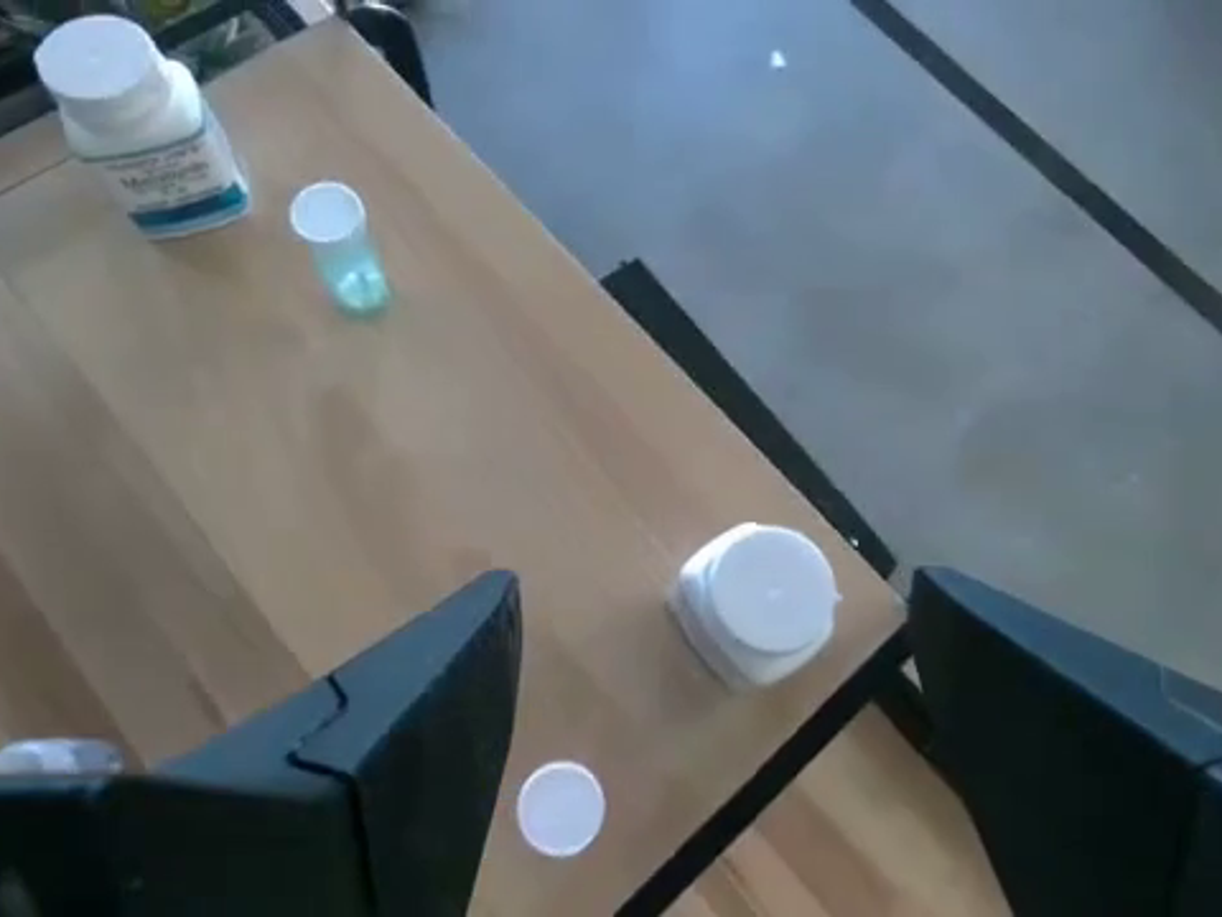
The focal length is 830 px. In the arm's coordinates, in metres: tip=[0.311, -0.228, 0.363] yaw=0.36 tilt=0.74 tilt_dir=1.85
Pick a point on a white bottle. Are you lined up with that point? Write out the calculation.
White bottle: pixel (138, 123)
Spot straight below the gripper: (635, 719)
Gap right in the image: about -0.191 m
Gap up in the image: about 0.202 m
Image right, in the arm's axes = (cos(yaw), sin(yaw)) = (cos(0.36), sin(0.36)) = (0.936, 0.352)
Image up, in the arm's axes = (-sin(yaw), cos(yaw)) = (-0.352, 0.936)
Move = gap right * image right + gap up * image up = -0.191 * (0.936, 0.352) + 0.202 * (-0.352, 0.936) = (-0.250, 0.122) m
Target = tip + move = (0.311, -0.228) + (-0.250, 0.122) = (0.061, -0.106) m
Distance to move = sqrt((-0.250)^2 + 0.122^2) = 0.278 m
Lined up (within 0.02 m)? 0.278 >= 0.02, so no
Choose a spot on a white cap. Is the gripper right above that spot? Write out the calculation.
White cap: pixel (100, 59)
Spot straight below the gripper: (635, 719)
Gap right in the image: about -0.199 m
Gap up in the image: about 0.215 m
Image right, in the arm's axes = (cos(yaw), sin(yaw)) = (cos(0.36), sin(0.36)) = (0.936, 0.352)
Image up, in the arm's axes = (-sin(yaw), cos(yaw)) = (-0.352, 0.936)
Move = gap right * image right + gap up * image up = -0.199 * (0.936, 0.352) + 0.215 * (-0.352, 0.936) = (-0.262, 0.131) m
Target = tip + move = (0.311, -0.228) + (-0.262, 0.131) = (0.049, -0.097) m
Distance to move = sqrt((-0.262)^2 + 0.131^2) = 0.293 m
Lined up (within 0.02 m)? 0.293 >= 0.02, so no
